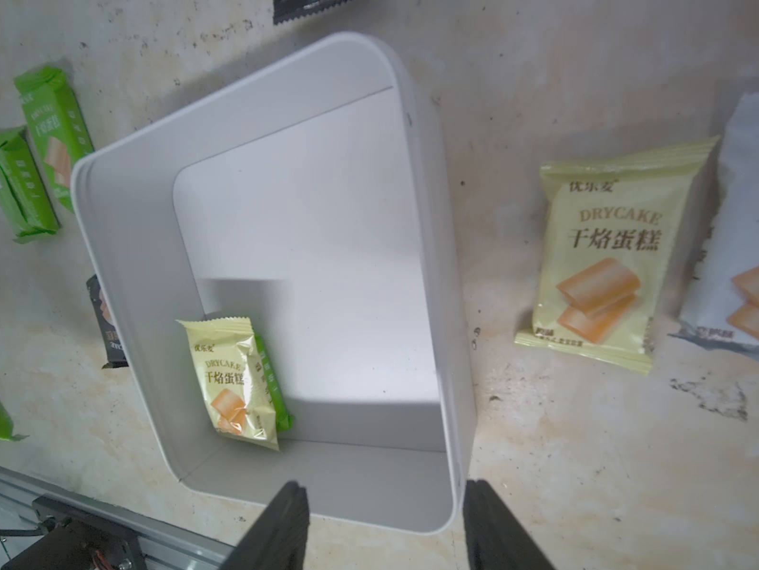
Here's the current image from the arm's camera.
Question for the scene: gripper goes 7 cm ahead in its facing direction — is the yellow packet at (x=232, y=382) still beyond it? Yes.
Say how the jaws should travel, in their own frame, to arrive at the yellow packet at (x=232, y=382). It's 9.5 cm left, 4.1 cm down and 9.0 cm forward.
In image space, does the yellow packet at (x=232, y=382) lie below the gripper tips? No.
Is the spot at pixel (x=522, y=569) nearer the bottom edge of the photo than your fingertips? Yes.
